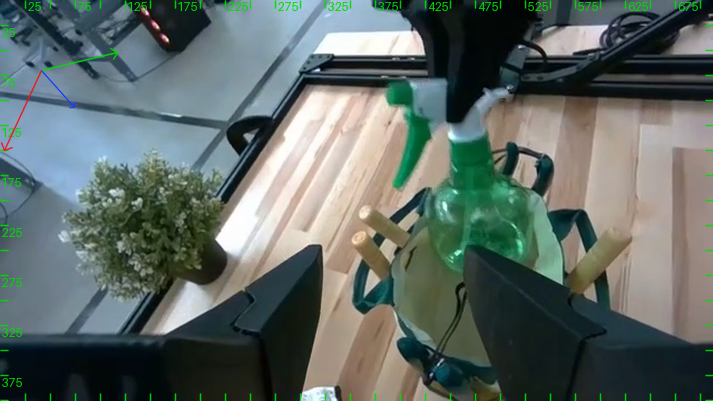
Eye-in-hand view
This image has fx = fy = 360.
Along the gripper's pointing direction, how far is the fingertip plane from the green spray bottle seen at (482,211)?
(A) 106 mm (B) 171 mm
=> B
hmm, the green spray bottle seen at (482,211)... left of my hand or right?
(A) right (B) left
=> A
